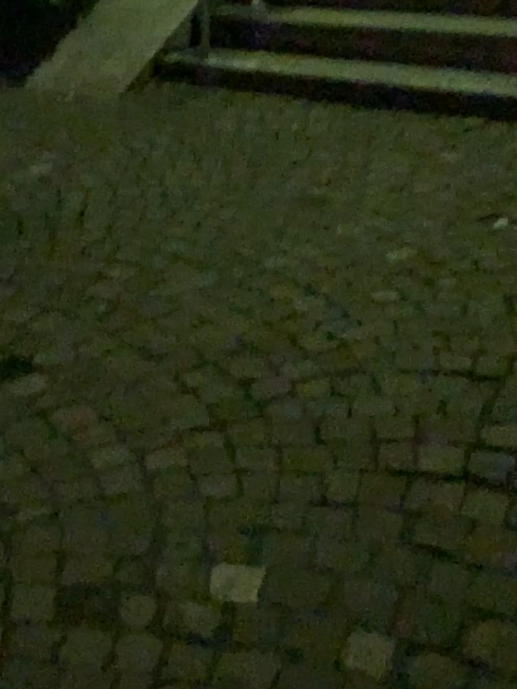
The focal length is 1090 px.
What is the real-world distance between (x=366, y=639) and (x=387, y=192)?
2059 millimetres

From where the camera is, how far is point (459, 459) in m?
2.20

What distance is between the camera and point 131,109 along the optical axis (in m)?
4.64

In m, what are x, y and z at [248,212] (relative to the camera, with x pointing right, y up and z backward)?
(-0.03, 0.41, -3.39)

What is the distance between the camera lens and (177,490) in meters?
2.11

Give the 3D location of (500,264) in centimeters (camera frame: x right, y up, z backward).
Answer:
(66, 22, -303)

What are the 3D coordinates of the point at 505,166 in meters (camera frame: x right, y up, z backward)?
(0.83, 0.60, -3.67)

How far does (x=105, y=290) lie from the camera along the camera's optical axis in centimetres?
294

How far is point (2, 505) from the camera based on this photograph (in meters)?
2.08

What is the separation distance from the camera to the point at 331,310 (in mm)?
2815

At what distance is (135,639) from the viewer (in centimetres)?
174

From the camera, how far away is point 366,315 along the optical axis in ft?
9.10

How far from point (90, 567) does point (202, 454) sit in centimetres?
42

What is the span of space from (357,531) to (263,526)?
0.55 ft

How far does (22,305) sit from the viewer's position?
2877 mm
